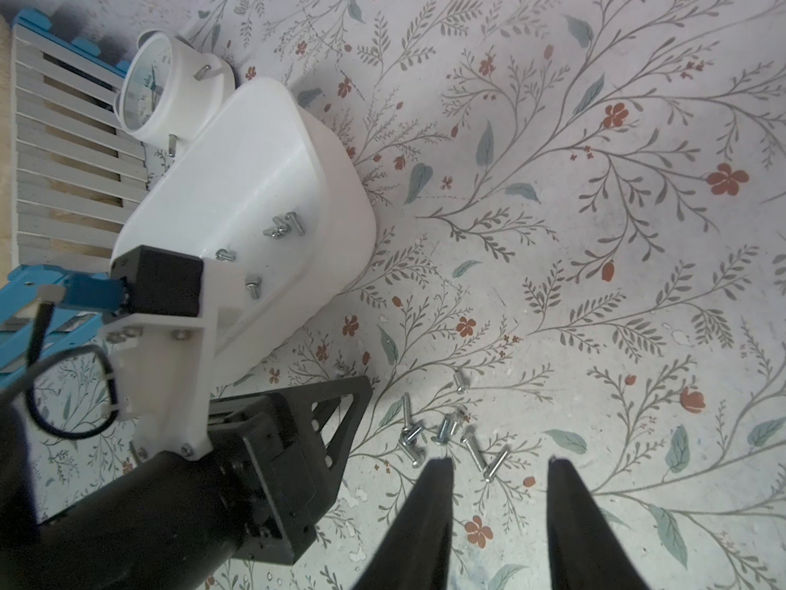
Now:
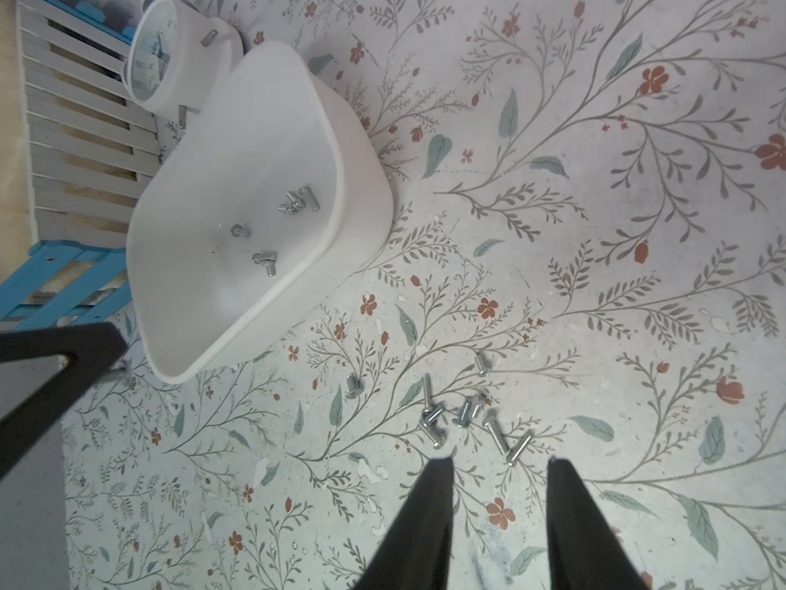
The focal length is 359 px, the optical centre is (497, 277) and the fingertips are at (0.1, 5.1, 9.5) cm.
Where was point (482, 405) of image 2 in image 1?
[460, 422]
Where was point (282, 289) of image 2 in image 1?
[265, 309]
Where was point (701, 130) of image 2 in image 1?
[658, 160]
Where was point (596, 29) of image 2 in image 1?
[564, 70]
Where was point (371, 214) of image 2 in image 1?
[354, 237]
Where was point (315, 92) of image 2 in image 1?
[302, 122]
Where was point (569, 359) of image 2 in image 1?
[543, 374]
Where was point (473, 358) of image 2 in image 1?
[452, 376]
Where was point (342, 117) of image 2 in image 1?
[328, 146]
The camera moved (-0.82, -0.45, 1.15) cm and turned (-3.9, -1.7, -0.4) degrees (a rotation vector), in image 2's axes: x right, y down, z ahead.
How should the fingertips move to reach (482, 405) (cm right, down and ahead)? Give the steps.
In image 1: (460, 422)
Lens distortion: small
Without the rotation = (460, 422) rotated by (3.9, 1.7, 0.4) degrees = (471, 394)
Shift in x = 471 − 482 = -11 px
Pixels from centre = 471 − 497 = -26 px
Depth = (focal length × move right − pixels from centre × move ahead) ÷ shift = (359 × (-0.82) − (-26) × 1.15) ÷ (-11) = (-294.38 − (-29.9)) ÷ (-11) = -264.48 ÷ (-11) = 24.0 cm
Right of the camera ≈ -1.0 cm
Down from the camera ≈ 8.0 cm
From the fingertips = (right, down, depth) − fingertips = (-1.0, 8.0, 24.0) − (0.1, 5.1, 9.5) = (-1.1, 2.9, 14.5) cm
If I closed now, would that point be between the fingertips? no
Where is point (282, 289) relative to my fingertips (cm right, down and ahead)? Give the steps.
In image 1: (265, 309)
Lens distortion: small
Without the rotation = (265, 309) rotated by (3.9, 1.7, 0.4) degrees = (280, 283)
Shift in y = 283 − 289 = -6 px, too small to triangulate
Depth by eye ≈ 23.3 cm
Right of the camera = (x − centre x) × depth ÷ focal length = (282 − 497) × 23.3 ÷ 359 = -14.0 cm
Down from the camera = (y − centre y) × depth ÷ focal length = (289 − 277) × 23.3 ÷ 359 = 0.8 cm
From the fingertips = (right, down, depth) − fingertips = (-14.0, 0.8, 23.3) − (0.1, 5.1, 9.5) = (-14.1, -4.3, 13.8) cm
If I closed now, would that point be between the fingertips? no
